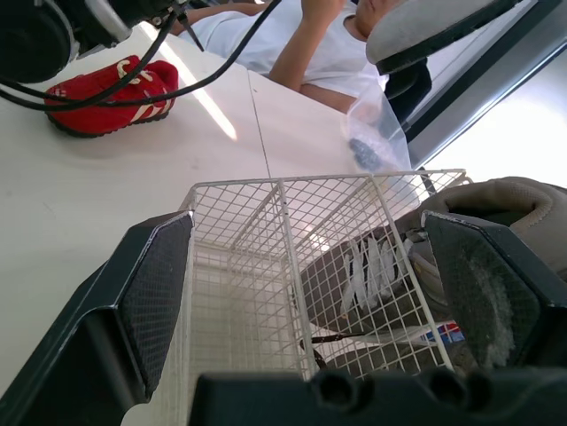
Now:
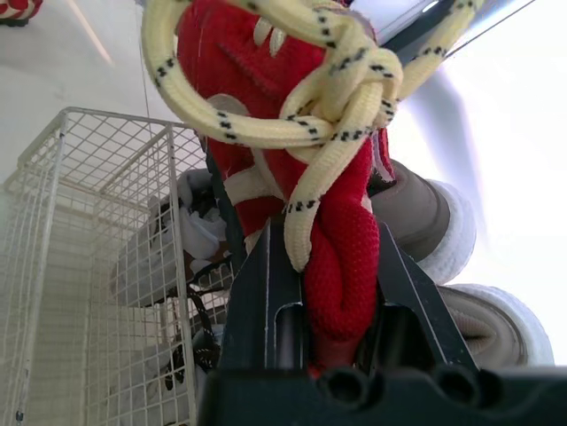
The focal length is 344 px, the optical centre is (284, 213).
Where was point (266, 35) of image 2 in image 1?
moved
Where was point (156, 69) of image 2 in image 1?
moved
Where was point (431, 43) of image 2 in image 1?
moved
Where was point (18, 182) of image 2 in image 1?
hidden
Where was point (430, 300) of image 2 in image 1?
on the gripper
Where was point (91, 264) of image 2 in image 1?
[230, 316]
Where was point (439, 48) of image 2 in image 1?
moved
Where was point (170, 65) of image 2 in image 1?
moved
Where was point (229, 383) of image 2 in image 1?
on the gripper
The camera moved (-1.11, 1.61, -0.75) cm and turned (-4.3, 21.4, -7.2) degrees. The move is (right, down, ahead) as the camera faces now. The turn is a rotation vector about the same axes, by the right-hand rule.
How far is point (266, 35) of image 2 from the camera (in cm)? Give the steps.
In image 1: it moved, so can't triangulate
Estimated depth ≈ 7.3 cm
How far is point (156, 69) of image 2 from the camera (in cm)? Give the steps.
In image 1: it moved, so can't triangulate
Estimated depth ≈ 5.6 cm
